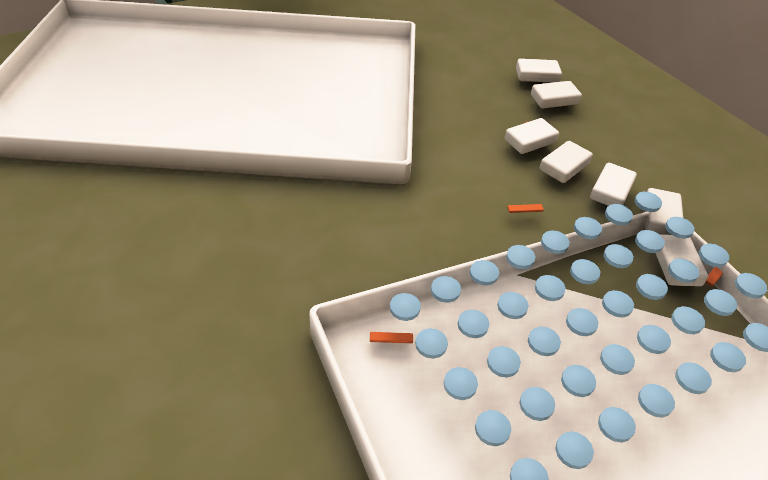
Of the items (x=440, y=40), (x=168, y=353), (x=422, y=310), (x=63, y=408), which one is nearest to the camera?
(x=63, y=408)

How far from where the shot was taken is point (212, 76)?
27.39 inches

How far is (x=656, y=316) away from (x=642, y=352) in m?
0.042

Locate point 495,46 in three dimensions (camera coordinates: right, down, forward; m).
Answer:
(0.142, -0.247, 0.784)

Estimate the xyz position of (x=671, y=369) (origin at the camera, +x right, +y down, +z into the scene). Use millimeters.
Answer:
(214, 97, 458)

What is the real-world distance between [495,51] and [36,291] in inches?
22.76

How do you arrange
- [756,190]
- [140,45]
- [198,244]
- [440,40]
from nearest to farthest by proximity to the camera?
[198,244], [756,190], [140,45], [440,40]

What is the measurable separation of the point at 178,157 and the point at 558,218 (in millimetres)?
359

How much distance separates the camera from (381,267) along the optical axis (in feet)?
1.693

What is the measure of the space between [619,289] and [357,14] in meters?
0.521

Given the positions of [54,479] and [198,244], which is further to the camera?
[198,244]

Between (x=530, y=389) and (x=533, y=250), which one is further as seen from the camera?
(x=533, y=250)

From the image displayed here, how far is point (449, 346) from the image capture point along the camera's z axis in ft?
1.513

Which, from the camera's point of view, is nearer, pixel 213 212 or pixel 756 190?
pixel 213 212

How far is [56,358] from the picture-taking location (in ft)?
1.448

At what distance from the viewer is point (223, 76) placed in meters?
0.697

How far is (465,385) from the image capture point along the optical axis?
15.38 inches

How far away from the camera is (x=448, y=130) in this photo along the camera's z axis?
0.654 metres

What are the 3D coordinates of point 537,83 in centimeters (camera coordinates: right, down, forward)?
(18.2, -18.5, 72.7)

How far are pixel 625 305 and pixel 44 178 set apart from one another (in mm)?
518

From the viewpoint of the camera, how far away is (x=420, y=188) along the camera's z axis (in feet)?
1.928

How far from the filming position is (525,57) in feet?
2.519

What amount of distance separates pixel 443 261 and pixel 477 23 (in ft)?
1.435
